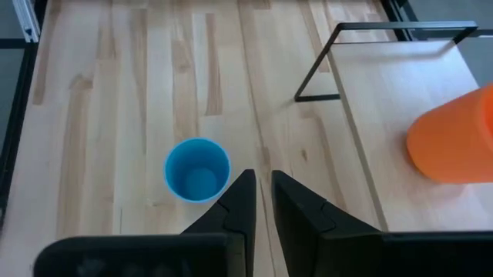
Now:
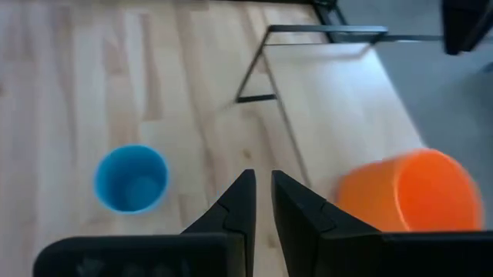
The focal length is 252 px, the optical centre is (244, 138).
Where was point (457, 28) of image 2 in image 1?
moved
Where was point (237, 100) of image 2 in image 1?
[296, 99]
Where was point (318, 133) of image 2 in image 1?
[387, 137]
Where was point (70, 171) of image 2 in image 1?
[141, 158]
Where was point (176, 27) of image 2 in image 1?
[239, 25]
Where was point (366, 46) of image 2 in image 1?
[447, 44]
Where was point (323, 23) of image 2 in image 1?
[392, 19]
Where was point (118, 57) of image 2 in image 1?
[185, 55]
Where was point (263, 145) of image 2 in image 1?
[321, 146]
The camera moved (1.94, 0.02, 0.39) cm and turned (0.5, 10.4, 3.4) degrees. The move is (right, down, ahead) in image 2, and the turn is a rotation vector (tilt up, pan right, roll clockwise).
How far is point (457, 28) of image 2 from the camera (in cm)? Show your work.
In image 1: it moved, so can't triangulate
Depth by eye ≈ 18.9 cm
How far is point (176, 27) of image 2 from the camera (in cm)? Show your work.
In image 1: (239, 25)
Lens distortion: small
Without the rotation = (239, 25) rotated by (-0.5, -10.4, -3.4) degrees = (186, 27)
Parallax in x = 186 - 176 = 10 px
Pixels from centre = 186 - 244 = -58 px
Depth = (focal length · move right - pixels from centre · move ahead) / parallax = (252 · 1.94 - (-58) · 0.39) / 10 = (488.88 - (-22.62)) / 10 = 511.5 / 10 = 51.1 cm
